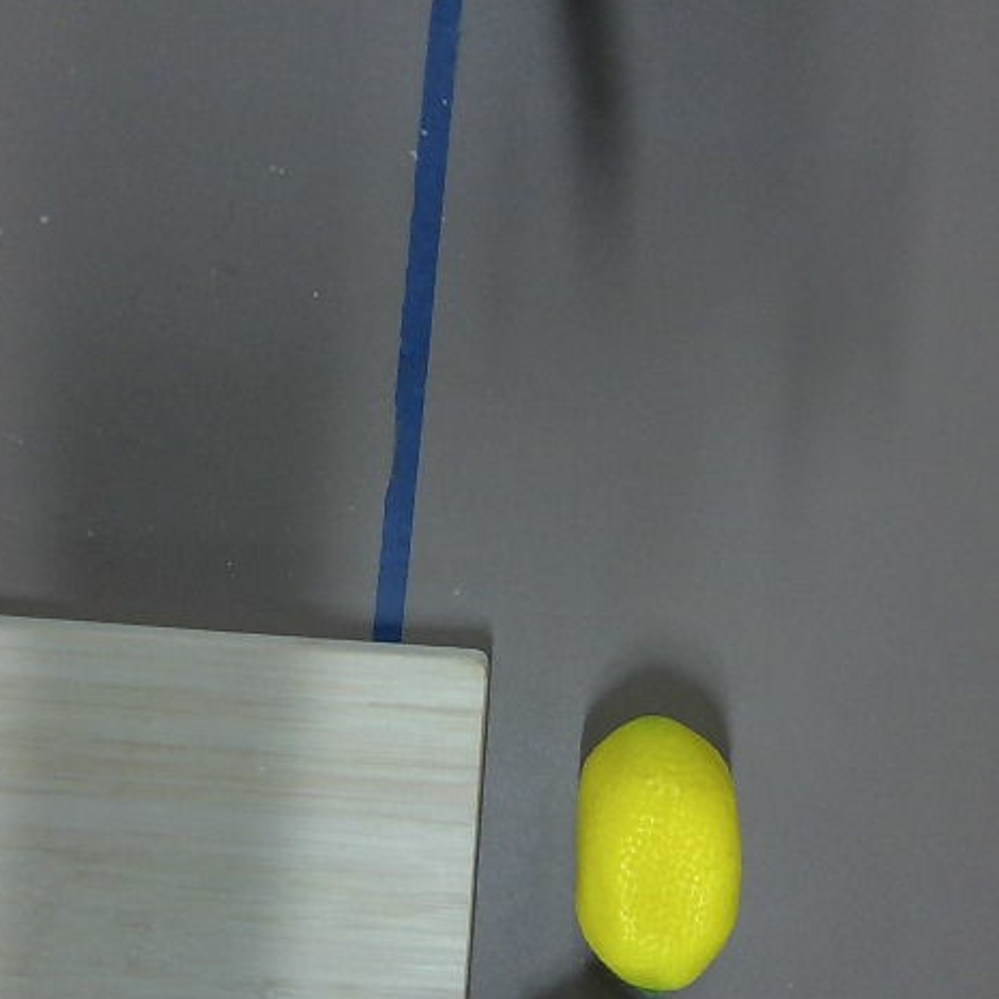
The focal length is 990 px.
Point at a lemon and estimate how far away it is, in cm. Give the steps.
Location: (658, 894)
Edges: (578, 852), (740, 852)
Size in pixels = 740 - 578 = 162 px
Actual size ≈ 5.0 cm
Depth = focal length × actual size / size in pixels = 990 × 5.0 / 162 = 30.6 cm
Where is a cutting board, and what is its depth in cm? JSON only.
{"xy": [136, 815], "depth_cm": 32.6}
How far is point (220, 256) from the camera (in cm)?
32.8
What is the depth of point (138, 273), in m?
0.327
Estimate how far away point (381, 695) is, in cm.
32.5
